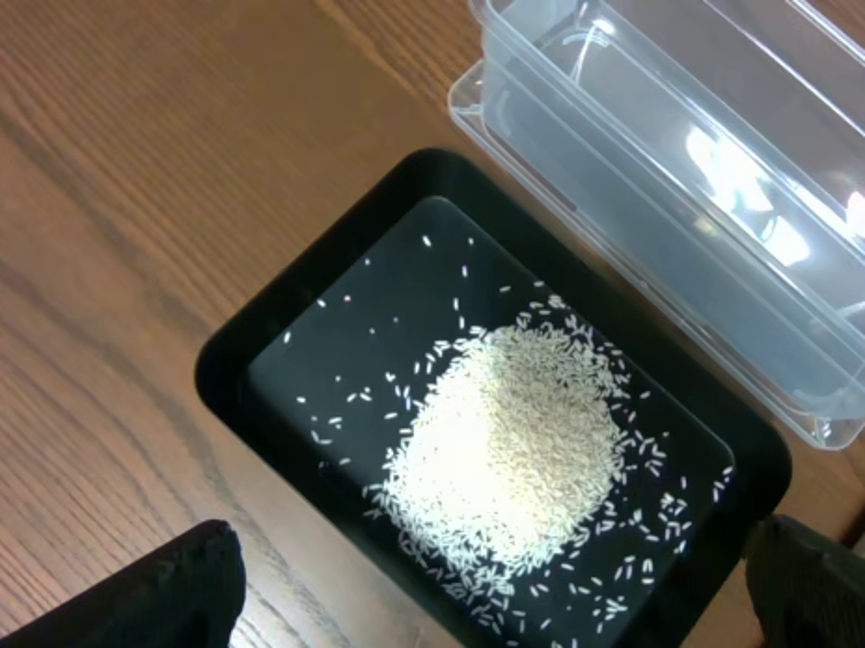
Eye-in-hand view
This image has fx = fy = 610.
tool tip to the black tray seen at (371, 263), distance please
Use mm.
279
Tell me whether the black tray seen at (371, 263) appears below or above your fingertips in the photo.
above
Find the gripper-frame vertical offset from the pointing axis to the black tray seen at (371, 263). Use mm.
46 down
